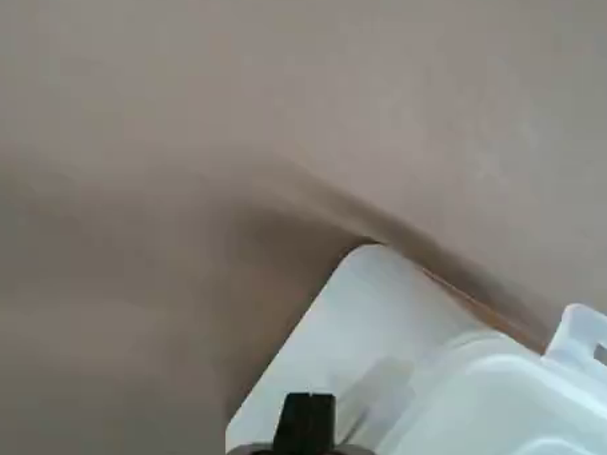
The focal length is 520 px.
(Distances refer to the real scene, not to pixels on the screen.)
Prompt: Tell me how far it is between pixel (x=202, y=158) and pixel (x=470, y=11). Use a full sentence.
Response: The real-world distance between pixel (x=202, y=158) and pixel (x=470, y=11) is approximately 5.2 in.

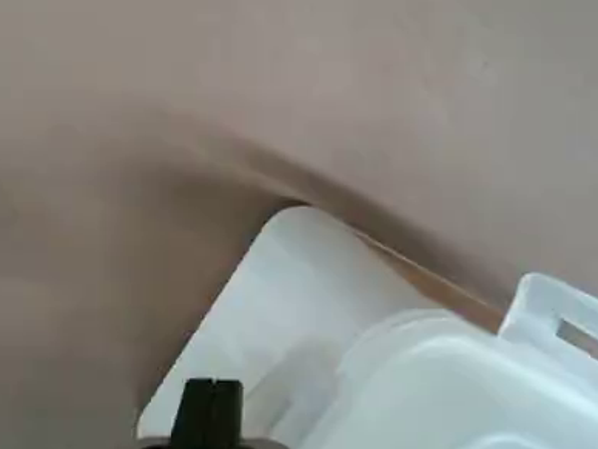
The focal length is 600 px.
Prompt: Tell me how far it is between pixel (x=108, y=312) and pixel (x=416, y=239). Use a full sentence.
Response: The real-world distance between pixel (x=108, y=312) and pixel (x=416, y=239) is approximately 5.5 in.

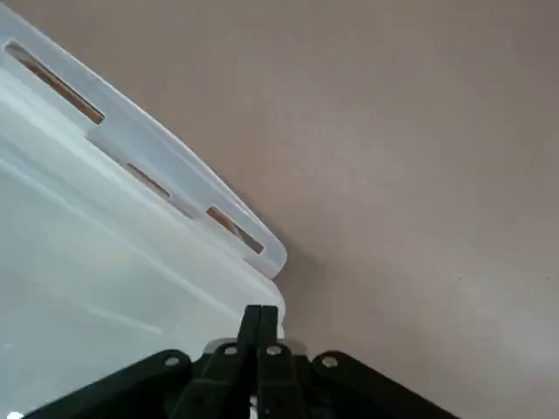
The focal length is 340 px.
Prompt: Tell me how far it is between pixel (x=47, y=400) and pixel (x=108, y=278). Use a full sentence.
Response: The real-world distance between pixel (x=47, y=400) and pixel (x=108, y=278) is approximately 5.5 in.

